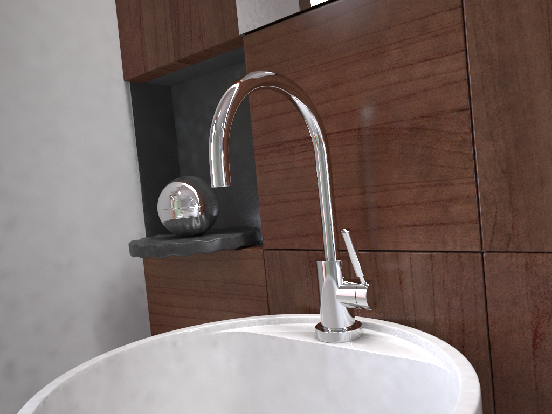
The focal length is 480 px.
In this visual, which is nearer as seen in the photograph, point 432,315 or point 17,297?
point 432,315

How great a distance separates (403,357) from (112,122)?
662mm

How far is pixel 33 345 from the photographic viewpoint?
759 mm

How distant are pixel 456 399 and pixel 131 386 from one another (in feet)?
1.22

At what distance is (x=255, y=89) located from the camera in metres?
0.48

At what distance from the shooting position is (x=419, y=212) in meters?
0.55

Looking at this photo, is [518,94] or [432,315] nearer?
[518,94]

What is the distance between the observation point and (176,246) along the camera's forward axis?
708 mm

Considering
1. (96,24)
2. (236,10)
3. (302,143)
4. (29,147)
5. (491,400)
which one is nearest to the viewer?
(491,400)

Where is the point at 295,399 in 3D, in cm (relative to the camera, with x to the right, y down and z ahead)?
(2, 24, 60)

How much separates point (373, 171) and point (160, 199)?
0.36 metres

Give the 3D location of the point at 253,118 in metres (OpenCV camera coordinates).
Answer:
(-0.03, -0.13, 0.71)

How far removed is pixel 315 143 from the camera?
0.57 m

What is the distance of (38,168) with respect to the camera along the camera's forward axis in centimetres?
78

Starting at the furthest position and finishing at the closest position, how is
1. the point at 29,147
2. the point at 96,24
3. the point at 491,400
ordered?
the point at 96,24
the point at 29,147
the point at 491,400

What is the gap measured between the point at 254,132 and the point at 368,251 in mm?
246

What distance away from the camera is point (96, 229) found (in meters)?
0.85

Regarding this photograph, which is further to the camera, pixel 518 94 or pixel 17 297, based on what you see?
pixel 17 297

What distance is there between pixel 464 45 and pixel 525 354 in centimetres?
33

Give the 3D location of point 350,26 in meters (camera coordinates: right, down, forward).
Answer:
(0.09, -0.22, 0.59)

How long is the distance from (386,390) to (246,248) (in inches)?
12.5

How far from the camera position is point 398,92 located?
557 mm

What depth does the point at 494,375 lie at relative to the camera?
52 centimetres
